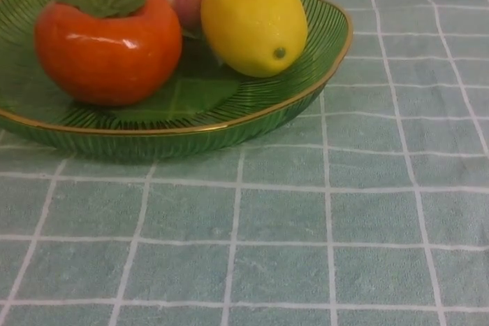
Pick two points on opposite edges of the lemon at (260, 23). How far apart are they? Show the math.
Physical size ~ 6.6 cm
Edge pixels: (201, 23), (306, 23)
Size in the image = 306 - 201 = 105 px
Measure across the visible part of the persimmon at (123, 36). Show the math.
Physical size ~ 8.4 cm
Edge pixels: (44, 72), (176, 14)
Size in the image = sqrt((176 - 44)**2 + (72 - 14)**2) = 144 px
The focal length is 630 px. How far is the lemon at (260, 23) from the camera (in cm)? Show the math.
Distance = focal length * physical size / size in the image = 630 * 6.6 / 105 = 39.6 cm
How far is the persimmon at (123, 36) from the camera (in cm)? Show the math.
Distance = focal length * physical size / size in the image = 630 * 8.4 / 144 = 36.8 cm
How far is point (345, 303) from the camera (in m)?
0.285
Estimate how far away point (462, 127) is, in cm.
39.1
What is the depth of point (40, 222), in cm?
31.7
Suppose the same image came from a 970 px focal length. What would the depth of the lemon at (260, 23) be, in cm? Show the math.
Distance = focal length * physical size / size in the image = 970 * 6.6 / 105 = 61.0 cm
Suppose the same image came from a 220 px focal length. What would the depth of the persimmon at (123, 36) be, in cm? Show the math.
Distance = focal length * physical size / size in the image = 220 * 8.4 / 144 = 12.8 cm
